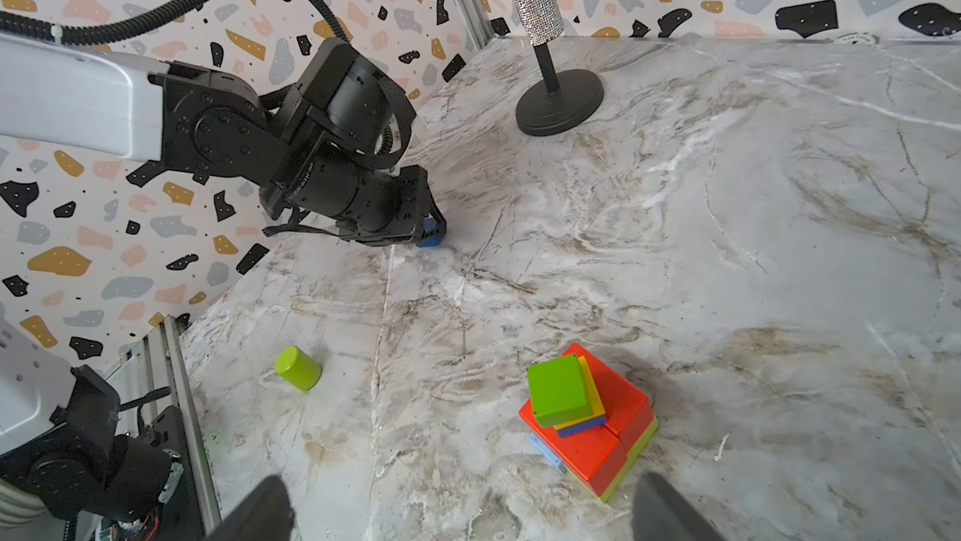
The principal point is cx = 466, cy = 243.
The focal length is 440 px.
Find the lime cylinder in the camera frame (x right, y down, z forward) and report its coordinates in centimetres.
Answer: (-16.5, 11.2, 43.6)
